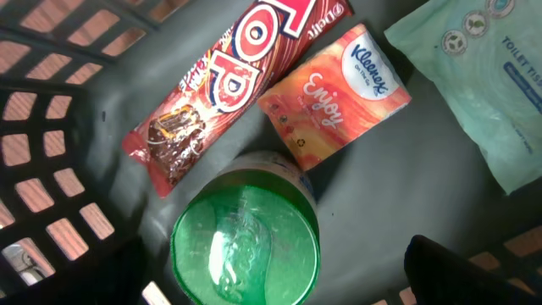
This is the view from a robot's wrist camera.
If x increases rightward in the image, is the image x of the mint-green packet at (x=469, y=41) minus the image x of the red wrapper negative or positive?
positive
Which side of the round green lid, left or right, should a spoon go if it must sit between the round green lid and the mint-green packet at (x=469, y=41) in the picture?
right
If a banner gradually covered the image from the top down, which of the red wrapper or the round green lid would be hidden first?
the red wrapper
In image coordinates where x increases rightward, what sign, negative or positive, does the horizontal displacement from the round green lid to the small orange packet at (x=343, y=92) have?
positive
